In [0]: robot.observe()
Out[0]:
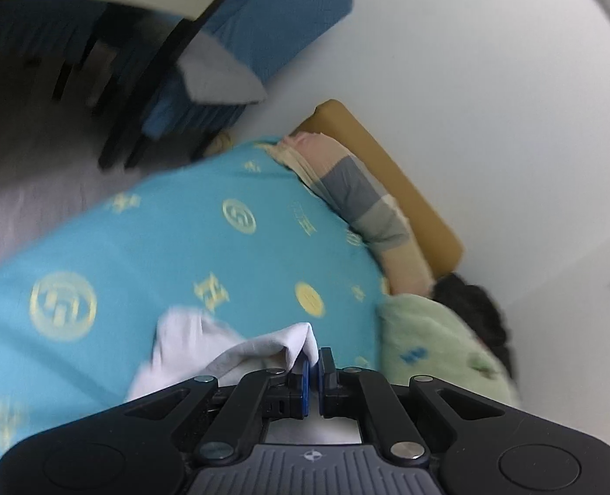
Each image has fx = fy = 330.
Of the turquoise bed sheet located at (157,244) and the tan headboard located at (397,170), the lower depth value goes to the turquoise bed sheet.
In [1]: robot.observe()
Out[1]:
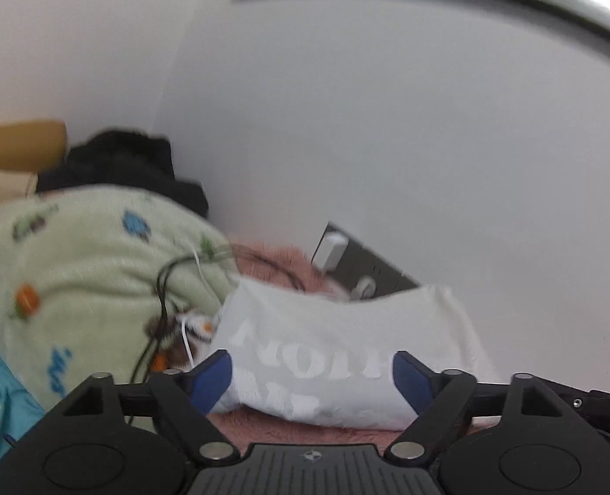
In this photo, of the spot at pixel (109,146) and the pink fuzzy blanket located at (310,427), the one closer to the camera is the pink fuzzy blanket located at (310,427).
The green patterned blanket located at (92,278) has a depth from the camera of 31.2 cm.
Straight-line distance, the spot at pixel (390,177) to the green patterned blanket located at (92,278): 46.2 cm.
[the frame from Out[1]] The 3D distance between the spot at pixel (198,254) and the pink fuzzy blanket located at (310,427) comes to 31.7 cm.
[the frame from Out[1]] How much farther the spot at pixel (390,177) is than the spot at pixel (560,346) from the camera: 18.6 cm.
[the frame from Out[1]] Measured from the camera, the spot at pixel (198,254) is 47.3 cm away.
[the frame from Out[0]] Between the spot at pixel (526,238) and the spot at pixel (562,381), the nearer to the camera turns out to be the spot at pixel (562,381).
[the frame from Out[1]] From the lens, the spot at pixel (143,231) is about 40.1 cm away.
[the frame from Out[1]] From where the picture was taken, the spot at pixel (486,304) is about 42.0 cm away.
